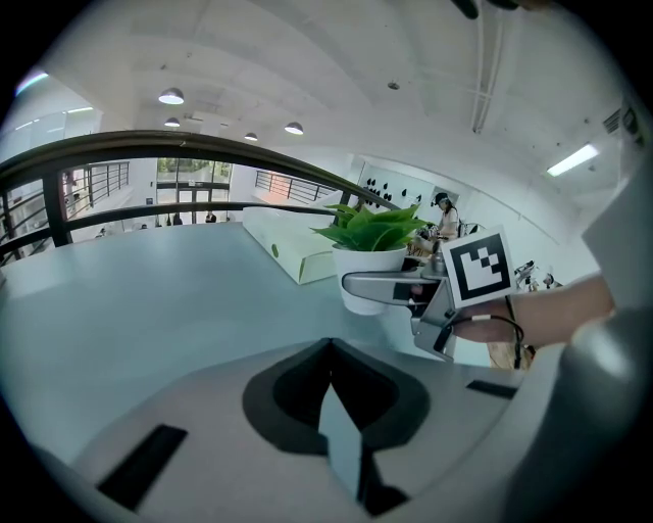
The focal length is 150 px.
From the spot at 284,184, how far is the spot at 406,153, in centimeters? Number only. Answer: 437.0
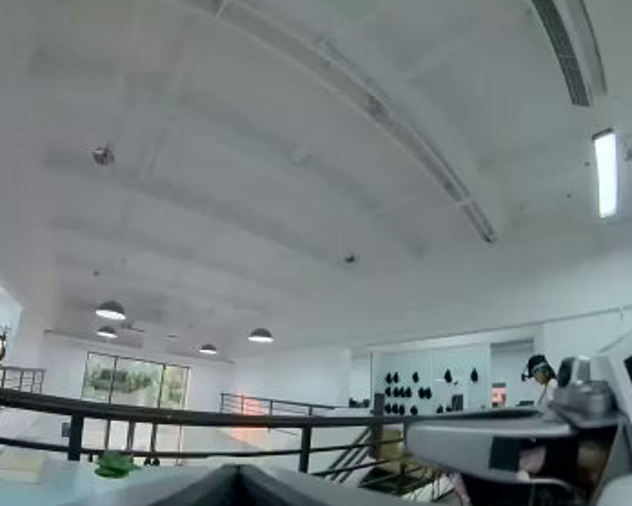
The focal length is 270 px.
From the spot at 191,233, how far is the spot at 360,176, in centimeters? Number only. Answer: 267.1
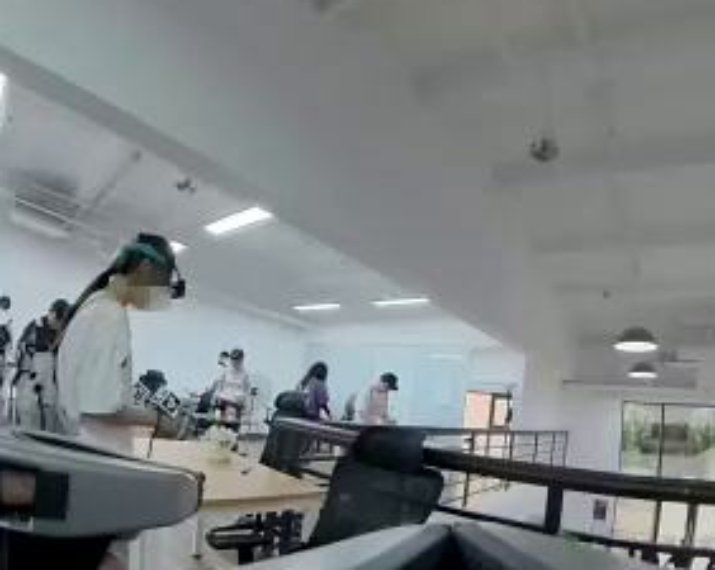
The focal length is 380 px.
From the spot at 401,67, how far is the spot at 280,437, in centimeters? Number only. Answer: 275.1
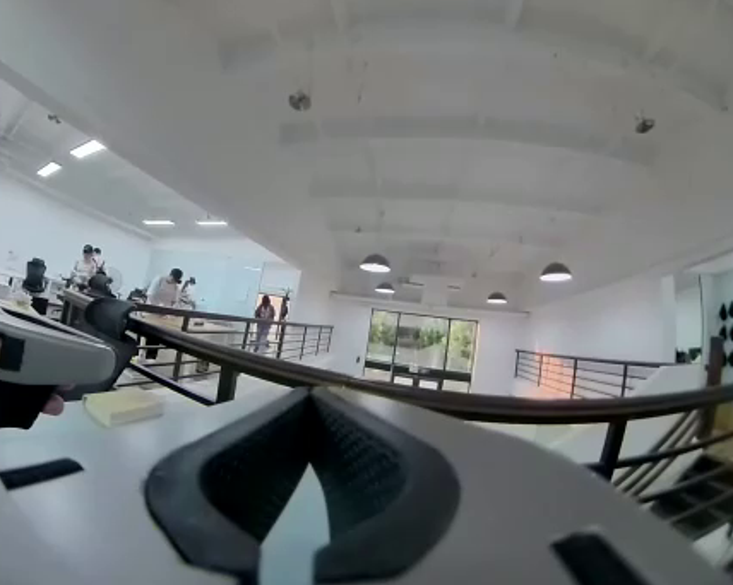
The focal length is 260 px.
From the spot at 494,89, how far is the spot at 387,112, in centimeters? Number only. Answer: 123.9
